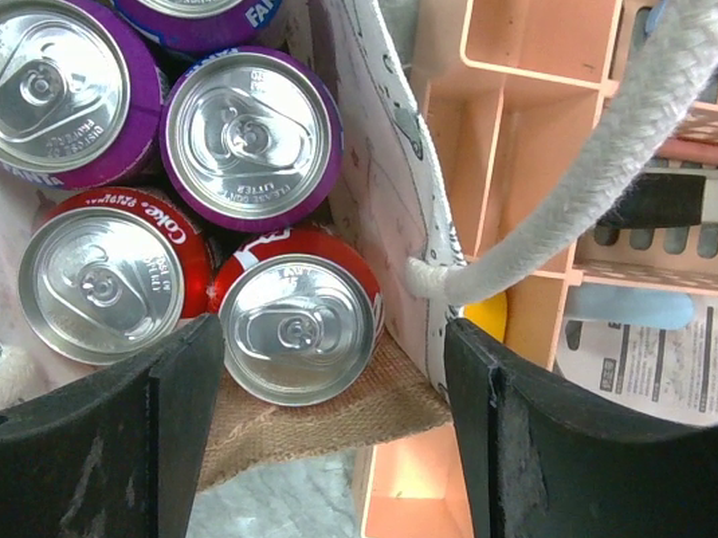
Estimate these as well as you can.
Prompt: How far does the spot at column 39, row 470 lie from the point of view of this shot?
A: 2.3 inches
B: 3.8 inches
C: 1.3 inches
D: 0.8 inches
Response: A: 2.3 inches

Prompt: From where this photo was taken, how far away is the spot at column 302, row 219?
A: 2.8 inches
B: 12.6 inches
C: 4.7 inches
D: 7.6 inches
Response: D: 7.6 inches

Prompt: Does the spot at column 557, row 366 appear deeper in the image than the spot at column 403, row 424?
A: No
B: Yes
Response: B: Yes

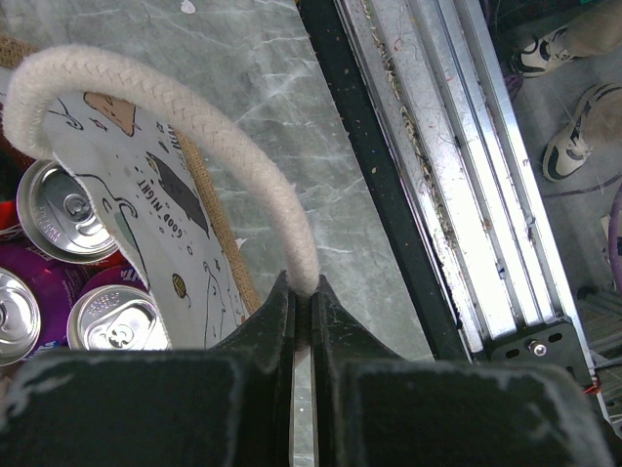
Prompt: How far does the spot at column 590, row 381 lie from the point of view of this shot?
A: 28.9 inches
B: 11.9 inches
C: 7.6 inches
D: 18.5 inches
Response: B: 11.9 inches

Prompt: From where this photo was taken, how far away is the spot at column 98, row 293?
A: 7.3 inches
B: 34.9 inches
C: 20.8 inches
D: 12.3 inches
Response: A: 7.3 inches

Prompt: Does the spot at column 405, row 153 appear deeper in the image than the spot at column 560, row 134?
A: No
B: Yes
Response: A: No

